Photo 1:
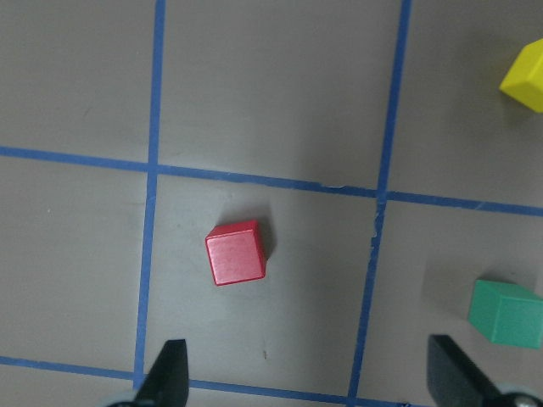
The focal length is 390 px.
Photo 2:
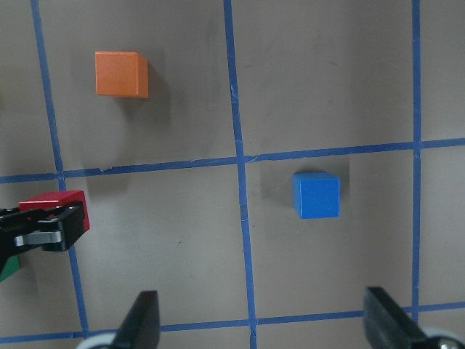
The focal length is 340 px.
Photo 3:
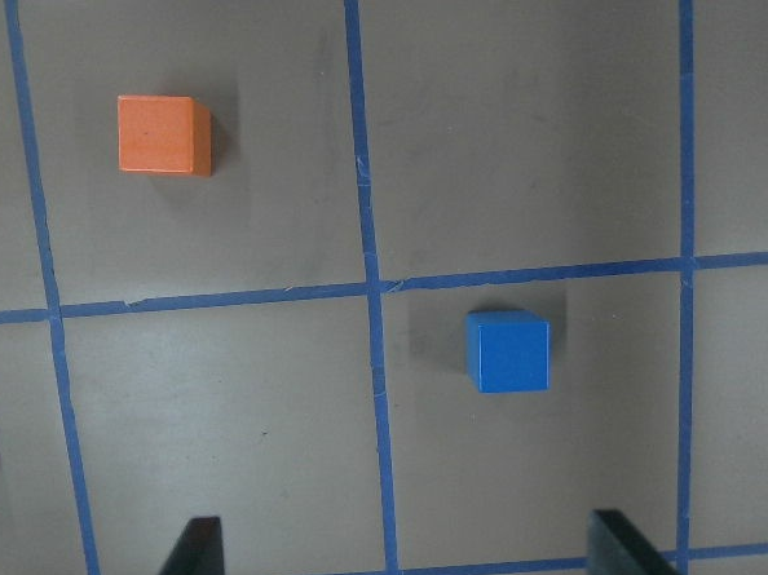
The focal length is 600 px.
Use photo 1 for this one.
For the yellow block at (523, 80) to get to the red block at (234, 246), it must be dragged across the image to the left.
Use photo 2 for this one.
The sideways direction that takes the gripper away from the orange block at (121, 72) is right.
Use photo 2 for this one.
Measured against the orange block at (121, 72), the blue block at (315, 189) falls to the right in the image.
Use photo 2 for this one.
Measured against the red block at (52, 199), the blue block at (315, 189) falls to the right in the image.
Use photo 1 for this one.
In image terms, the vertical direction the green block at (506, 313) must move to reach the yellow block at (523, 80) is up.
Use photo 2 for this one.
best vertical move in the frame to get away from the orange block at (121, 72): down
